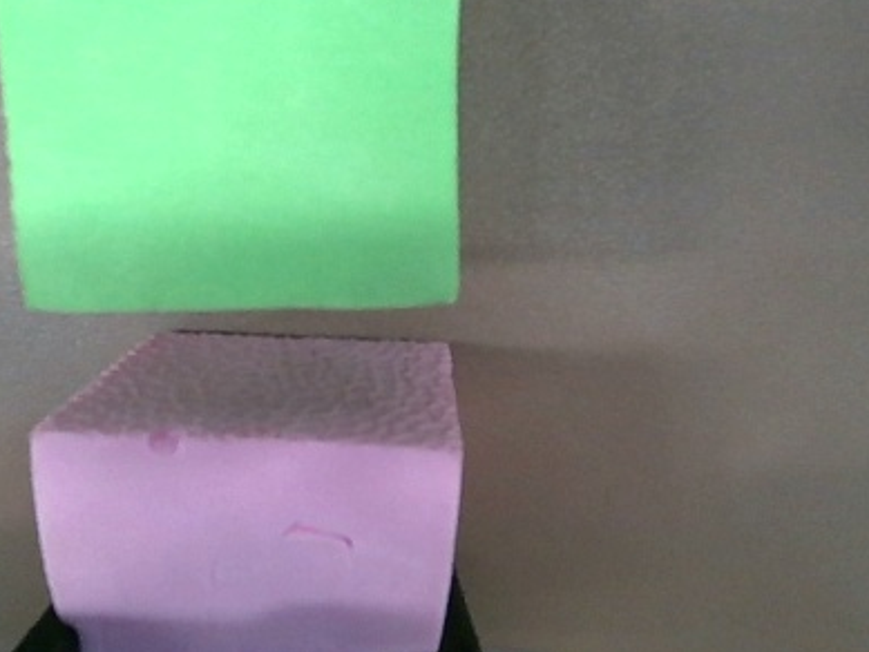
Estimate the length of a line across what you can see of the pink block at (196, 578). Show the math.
True size ≈ 5.4 cm
Edge pixels: (47, 573), (448, 589)
Apparent size = sqrt((448 - 47)^2 + (589 - 573)^2) = 401 px
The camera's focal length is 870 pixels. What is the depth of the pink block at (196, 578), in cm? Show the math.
Depth = focal length * true size / apparent size = 870 * 5.4 / 401 = 11.7 cm
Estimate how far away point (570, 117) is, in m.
0.16
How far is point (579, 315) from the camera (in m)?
0.17
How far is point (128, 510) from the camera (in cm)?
11.2
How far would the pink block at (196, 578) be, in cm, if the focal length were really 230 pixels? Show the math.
Depth = focal length * true size / apparent size = 230 * 5.4 / 401 = 3.1 cm
